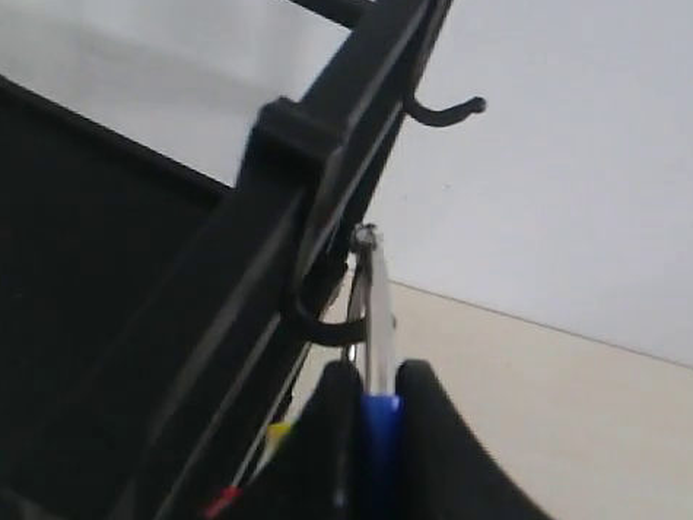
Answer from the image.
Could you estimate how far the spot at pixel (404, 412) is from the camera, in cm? The camera is 9.9 cm from the spot at pixel (404, 412).
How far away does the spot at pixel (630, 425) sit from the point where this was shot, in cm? It's roughly 58.0 cm from the lens.
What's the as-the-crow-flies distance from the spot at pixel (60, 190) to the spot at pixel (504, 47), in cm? ~25.6 cm
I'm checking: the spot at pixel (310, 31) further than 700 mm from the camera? no
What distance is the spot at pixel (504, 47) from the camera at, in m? I'd estimate 0.413 m.
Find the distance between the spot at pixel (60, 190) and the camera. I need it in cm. It's 36.9 cm away.
